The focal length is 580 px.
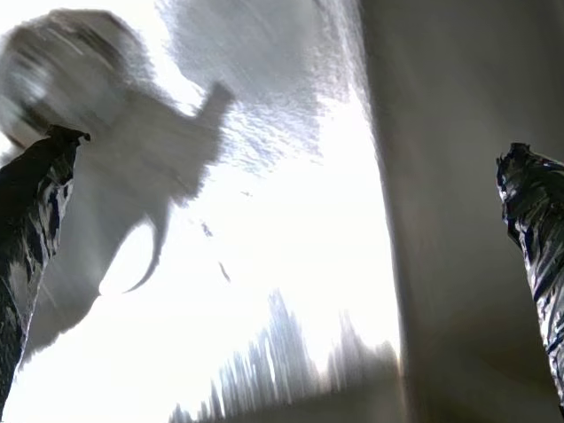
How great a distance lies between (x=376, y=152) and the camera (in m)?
0.438

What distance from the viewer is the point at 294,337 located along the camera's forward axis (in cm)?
43.9

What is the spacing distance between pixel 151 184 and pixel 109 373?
0.140 m

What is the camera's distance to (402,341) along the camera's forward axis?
17.56 inches

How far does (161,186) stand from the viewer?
1.329 ft

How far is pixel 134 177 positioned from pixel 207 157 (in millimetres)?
54

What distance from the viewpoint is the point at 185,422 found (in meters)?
0.422

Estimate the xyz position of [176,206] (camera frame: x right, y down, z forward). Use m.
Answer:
(-0.076, -0.004, 0.409)

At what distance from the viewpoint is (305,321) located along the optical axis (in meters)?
0.441

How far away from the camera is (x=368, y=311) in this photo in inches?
17.75

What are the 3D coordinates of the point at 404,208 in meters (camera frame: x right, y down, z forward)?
(0.087, -0.002, 0.425)

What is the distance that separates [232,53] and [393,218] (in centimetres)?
16.9

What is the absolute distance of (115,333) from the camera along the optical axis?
1.333 feet

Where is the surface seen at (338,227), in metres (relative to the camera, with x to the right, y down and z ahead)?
(0.041, 0.012, 0.440)

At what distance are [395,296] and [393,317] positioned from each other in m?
0.016

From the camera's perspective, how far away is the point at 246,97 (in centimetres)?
41.7

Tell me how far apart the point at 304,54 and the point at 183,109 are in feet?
0.326
